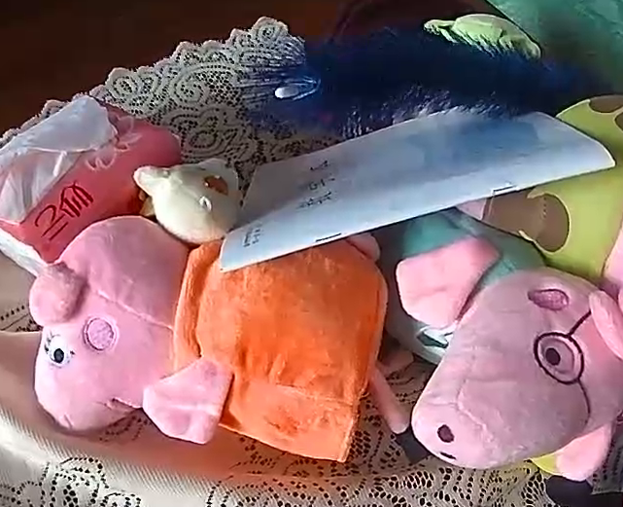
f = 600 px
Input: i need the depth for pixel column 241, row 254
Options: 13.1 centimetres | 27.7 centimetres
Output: 27.7 centimetres
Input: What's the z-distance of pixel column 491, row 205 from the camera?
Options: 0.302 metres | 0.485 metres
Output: 0.302 metres
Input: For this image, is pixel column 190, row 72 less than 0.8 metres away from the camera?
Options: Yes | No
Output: Yes
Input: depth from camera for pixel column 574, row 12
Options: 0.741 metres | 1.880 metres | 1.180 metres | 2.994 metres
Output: 0.741 metres
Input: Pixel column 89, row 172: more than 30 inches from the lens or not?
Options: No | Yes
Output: No
